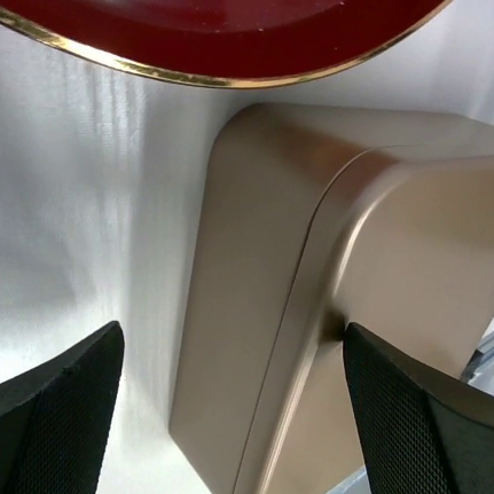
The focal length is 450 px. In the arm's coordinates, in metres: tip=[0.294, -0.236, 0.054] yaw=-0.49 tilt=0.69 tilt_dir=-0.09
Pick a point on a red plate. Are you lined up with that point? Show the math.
Red plate: pixel (206, 42)
Going straight down, the gripper lands at: (169, 275)
Gap right in the image ≈ 0.011 m
Gap up in the image ≈ 0.083 m
Image right, in the arm's axes = (cos(yaw), sin(yaw)) = (cos(-0.49), sin(-0.49)) = (0.882, -0.471)
Image up, in the arm's axes = (-sin(yaw), cos(yaw)) = (0.471, 0.882)
Move = gap right × image right + gap up × image up = 0.011 × (0.882, -0.471) + 0.083 × (0.471, 0.882) = (0.049, 0.068) m
Goal = tip + move = (0.294, -0.236) + (0.049, 0.068) = (0.343, -0.168) m
Distance to move = √(0.049² + 0.068²) = 0.084 m
Lined up (within 0.02 m)? 0.084 ≥ 0.02, so no
